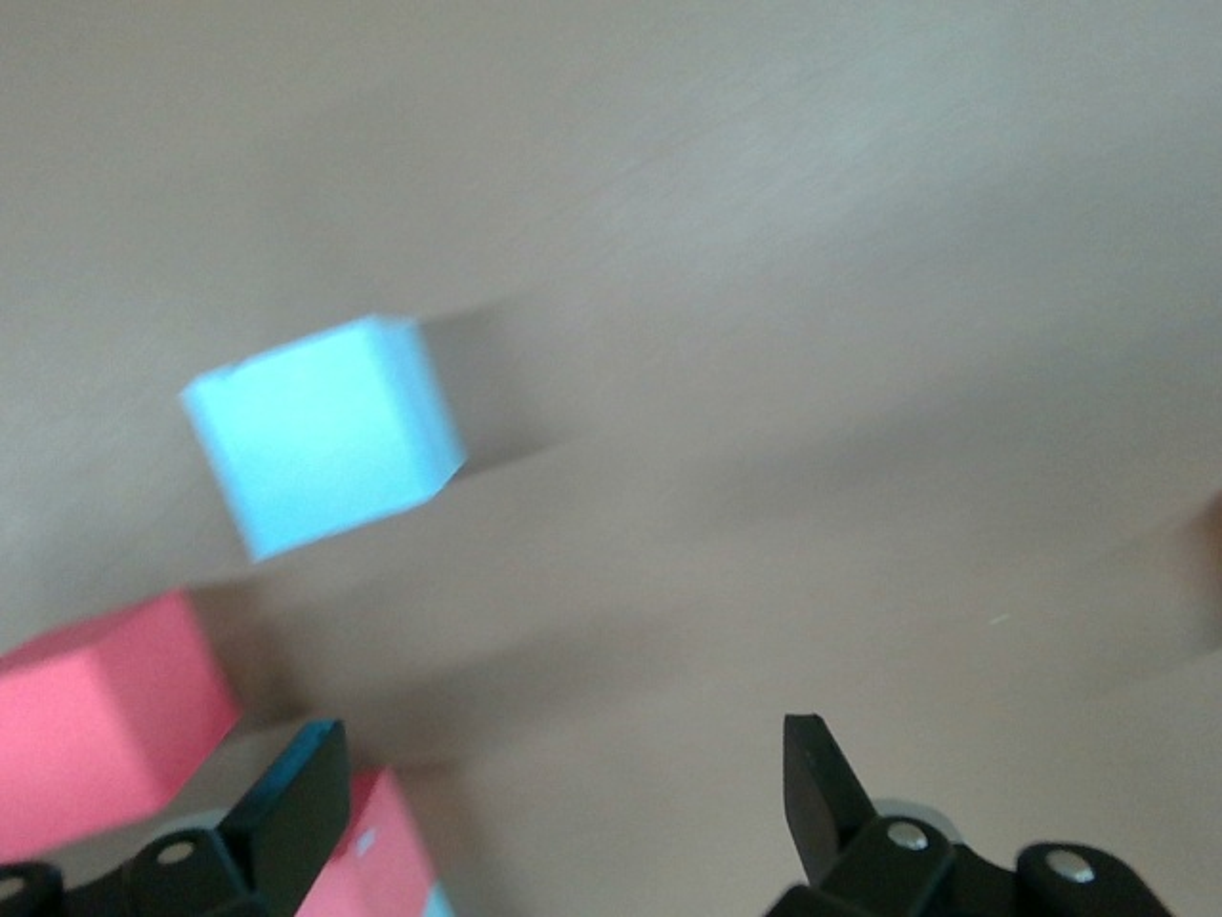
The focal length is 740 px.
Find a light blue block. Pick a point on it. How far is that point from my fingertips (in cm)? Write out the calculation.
Where the fingertips would meet: pixel (566, 730), depth ≈ 16.4 cm
Light blue block: pixel (329, 434), depth ≈ 23.3 cm
Ahead = object depth − fingertip depth = 23.3 − 16.4 = 6.9 cm
Right of the fingertips ≈ -8.0 cm
Down from the fingertips ≈ -6.8 cm
Straight-line distance = √(ahead² + right² + down²) = √(6.9² + (-8.0)² + (-6.8)²) = 12.6 cm
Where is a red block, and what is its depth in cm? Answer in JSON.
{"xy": [117, 702], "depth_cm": 24.1}
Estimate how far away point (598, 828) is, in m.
0.325
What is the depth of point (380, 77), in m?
0.268
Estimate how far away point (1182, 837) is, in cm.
34.3
